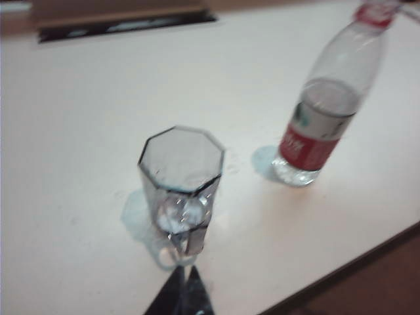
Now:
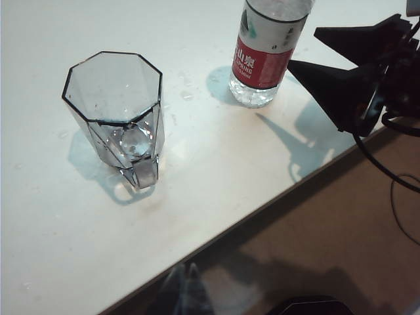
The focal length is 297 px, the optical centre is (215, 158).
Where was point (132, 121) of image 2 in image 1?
[194, 192]
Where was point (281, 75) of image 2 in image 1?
[326, 160]
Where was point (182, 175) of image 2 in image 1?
[225, 247]
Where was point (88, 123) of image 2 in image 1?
[157, 190]
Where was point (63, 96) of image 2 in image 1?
[138, 164]
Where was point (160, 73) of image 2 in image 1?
[222, 151]
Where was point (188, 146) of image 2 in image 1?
[231, 217]
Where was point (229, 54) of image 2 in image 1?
[274, 135]
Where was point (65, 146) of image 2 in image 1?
[119, 205]
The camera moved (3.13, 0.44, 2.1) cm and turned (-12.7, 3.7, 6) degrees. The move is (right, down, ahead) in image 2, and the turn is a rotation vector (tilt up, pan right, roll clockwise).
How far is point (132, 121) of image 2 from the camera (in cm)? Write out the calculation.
Same point in image 1: (194, 192)
Lens distortion: small
Without the rotation = (194, 192) rotated by (12.7, -3.7, -6) degrees = (175, 129)
Disparity in x = 175 - 132 = 43 px
Pixels from centre = 175 - 215 = -40 px
Depth = (focal length · move right - pixels from centre · move ahead) / disparity = (297 · 3.13 - (-40) · 2.1) / 43 = (929.61 - (-84)) / 43 = 1013.61 / 43 = 23.6 cm
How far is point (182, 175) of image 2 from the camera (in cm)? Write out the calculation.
Same point in image 1: (225, 247)
Lens distortion: small
Without the rotation = (225, 247) rotated by (12.7, -3.7, -6) degrees = (211, 178)
Disparity in x = 211 - 182 = 29 px
Pixels from centre = 211 - 215 = -4 px
Depth = (focal length · move right - pixels from centre · move ahead) / disparity = (297 · 3.13 - (-4) · 2.1) / 29 = (929.61 - (-8.4)) / 29 = 938.01 / 29 = 32.3 cm
